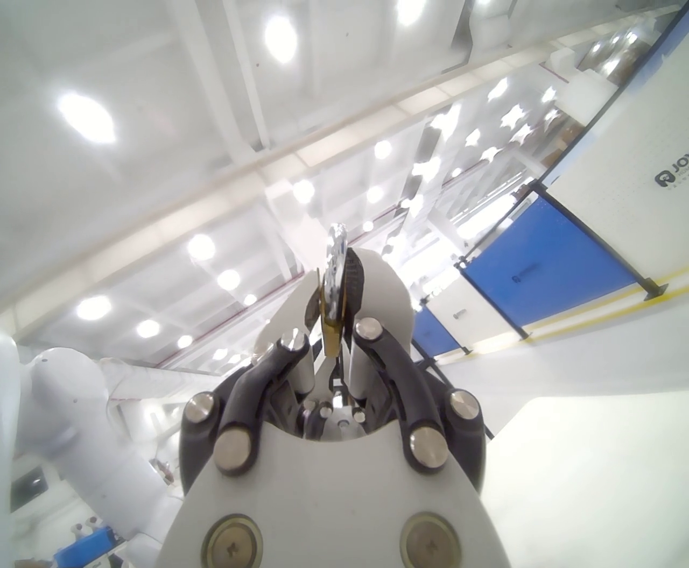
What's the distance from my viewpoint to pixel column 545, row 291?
236.7 cm
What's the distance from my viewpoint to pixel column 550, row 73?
450.7 cm
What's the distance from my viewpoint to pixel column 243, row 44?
240.8 cm
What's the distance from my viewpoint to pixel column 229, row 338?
593.6 cm
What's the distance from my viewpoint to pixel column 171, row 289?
407.5 cm
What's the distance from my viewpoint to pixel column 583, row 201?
172.0 cm
